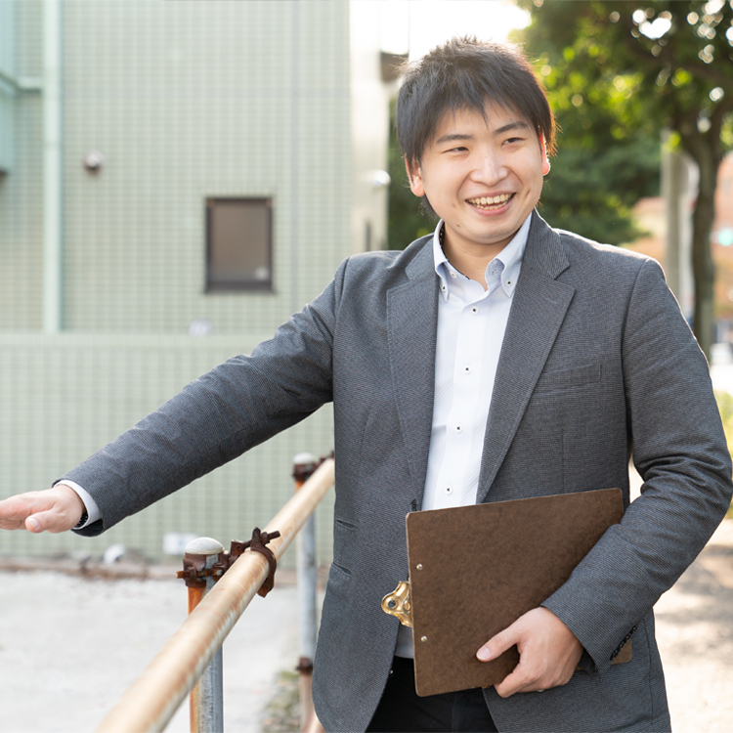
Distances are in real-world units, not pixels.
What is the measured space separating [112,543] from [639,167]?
21.4 meters

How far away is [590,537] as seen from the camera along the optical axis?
139 cm

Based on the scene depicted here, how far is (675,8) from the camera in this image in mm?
9672

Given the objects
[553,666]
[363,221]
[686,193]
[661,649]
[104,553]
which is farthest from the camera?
[686,193]

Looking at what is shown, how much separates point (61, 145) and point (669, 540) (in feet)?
20.5

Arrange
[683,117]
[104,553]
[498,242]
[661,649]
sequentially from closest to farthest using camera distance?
[498,242]
[661,649]
[104,553]
[683,117]

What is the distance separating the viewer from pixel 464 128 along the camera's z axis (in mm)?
1492

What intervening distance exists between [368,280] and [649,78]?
10.4 meters

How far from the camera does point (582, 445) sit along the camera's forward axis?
1.42 meters

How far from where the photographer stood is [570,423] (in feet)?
4.62

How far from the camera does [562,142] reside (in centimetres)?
1499

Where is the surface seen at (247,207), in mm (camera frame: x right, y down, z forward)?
(-919, -1229, 6531)

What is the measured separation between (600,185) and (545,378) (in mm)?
23142

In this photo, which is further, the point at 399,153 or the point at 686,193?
the point at 686,193

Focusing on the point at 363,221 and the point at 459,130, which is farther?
the point at 363,221

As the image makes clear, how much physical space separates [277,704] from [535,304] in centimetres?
259

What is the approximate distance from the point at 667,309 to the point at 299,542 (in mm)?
1793

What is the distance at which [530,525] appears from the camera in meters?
1.35

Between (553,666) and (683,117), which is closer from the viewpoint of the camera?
(553,666)

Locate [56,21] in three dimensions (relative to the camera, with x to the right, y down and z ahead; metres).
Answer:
(-2.33, -2.60, 6.34)

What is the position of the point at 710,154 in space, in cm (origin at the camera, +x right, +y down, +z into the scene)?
(477, -294, 1173)

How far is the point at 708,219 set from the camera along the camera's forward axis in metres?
11.6

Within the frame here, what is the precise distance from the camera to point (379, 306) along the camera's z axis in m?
1.62
